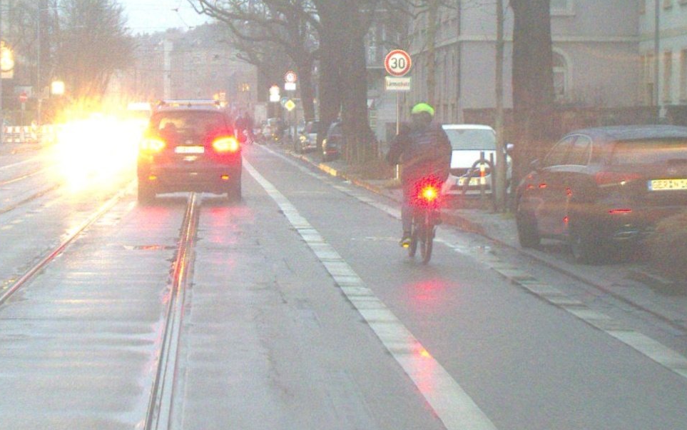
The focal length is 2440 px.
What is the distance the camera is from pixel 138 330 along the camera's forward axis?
57.2ft

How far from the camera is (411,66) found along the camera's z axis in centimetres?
5596

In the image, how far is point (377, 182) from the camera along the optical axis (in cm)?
5609

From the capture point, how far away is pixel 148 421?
1239 cm

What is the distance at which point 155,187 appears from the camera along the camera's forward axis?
138ft

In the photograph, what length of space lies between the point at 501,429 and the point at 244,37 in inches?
1726

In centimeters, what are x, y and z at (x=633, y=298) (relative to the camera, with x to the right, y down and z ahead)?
(258, 73, 2196)

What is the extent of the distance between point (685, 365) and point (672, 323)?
3224 mm

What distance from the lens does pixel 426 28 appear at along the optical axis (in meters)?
56.0

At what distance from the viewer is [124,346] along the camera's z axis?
16533 millimetres

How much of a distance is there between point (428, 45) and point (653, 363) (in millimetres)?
40050

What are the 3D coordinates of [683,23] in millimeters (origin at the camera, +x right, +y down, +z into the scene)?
(11032, -6185, 79874)

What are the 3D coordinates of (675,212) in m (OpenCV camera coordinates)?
(3.43, -0.03, 25.50)

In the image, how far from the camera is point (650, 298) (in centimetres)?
2159

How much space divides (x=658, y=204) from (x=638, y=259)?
4.23 feet

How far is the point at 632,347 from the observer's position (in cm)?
1714
